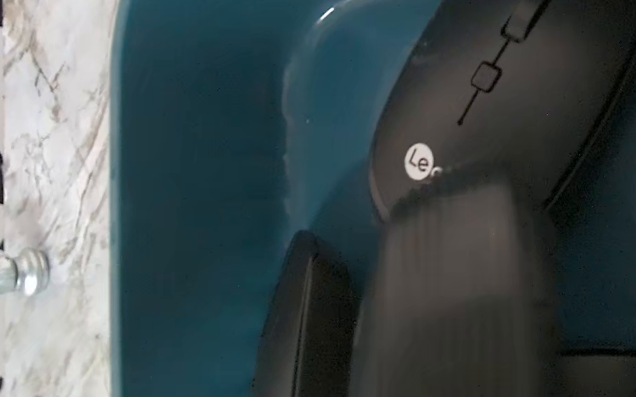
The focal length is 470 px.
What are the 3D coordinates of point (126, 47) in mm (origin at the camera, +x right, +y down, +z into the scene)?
(-55, -43, 154)

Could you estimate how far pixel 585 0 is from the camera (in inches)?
4.00

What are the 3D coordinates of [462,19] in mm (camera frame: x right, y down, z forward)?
(39, -45, 119)

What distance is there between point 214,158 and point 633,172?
0.132 m

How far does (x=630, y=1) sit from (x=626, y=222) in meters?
0.052

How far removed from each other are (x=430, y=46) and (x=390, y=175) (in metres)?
0.035

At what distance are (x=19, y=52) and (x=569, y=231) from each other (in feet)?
1.292

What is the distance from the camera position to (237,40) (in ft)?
0.557

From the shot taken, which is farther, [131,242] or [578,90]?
[131,242]

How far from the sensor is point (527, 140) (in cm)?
10.5

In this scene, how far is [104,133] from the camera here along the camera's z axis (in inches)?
11.89

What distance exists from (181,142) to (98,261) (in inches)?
6.68

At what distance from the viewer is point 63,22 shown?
337mm

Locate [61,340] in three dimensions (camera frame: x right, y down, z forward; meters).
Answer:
(-0.153, 0.081, 0.337)

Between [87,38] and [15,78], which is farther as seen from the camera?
[15,78]

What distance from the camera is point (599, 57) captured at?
98 mm

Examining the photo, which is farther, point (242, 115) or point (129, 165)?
point (242, 115)

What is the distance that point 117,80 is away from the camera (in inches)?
6.09

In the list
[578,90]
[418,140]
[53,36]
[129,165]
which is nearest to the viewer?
[578,90]

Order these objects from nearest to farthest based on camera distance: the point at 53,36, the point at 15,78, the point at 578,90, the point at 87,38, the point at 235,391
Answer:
the point at 578,90, the point at 235,391, the point at 87,38, the point at 53,36, the point at 15,78

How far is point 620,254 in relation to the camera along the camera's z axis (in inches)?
4.30

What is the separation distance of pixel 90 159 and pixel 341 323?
228mm

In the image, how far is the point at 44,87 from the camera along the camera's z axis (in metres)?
0.353
